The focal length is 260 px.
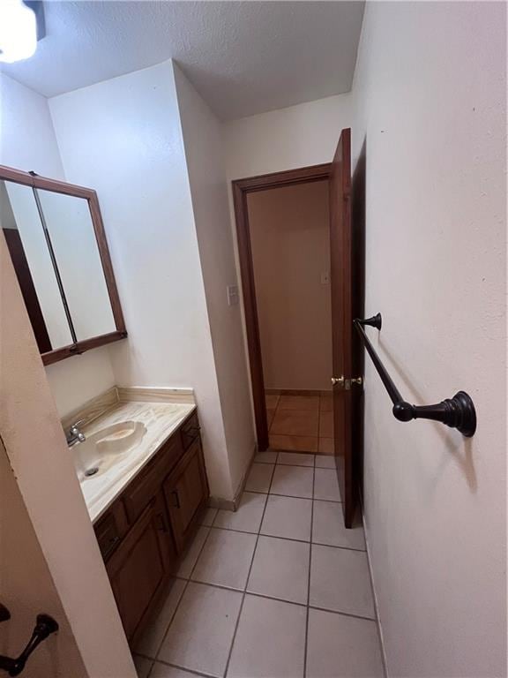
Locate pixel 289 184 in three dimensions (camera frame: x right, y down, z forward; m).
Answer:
(0.24, -1.06, 1.81)

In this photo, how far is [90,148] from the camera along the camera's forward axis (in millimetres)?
1383

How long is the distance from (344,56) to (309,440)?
2.55 m

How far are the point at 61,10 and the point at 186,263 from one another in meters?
0.97

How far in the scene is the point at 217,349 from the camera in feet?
5.12

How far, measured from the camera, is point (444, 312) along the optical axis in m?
0.46

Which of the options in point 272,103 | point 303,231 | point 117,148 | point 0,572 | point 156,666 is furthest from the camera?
point 303,231

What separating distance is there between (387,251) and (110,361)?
1622 mm

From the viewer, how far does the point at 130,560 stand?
1.07 metres

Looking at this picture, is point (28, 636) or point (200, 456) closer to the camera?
point (28, 636)

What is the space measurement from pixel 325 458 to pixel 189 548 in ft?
3.85

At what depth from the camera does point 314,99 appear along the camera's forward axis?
161cm

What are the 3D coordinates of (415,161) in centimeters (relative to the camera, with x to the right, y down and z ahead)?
(35, -38, 57)

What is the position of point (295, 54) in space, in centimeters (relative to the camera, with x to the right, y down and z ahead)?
(20, -134, 125)

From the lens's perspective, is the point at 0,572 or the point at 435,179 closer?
the point at 435,179

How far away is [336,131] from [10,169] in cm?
173

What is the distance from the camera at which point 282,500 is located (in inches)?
70.8

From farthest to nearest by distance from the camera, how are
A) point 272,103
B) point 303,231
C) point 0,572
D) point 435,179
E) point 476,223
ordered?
point 303,231
point 272,103
point 0,572
point 435,179
point 476,223

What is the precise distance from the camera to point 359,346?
1498 millimetres

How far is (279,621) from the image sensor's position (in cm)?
118

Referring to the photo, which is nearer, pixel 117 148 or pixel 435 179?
pixel 435 179

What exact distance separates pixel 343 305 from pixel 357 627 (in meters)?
1.41

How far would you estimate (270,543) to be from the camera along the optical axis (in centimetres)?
153
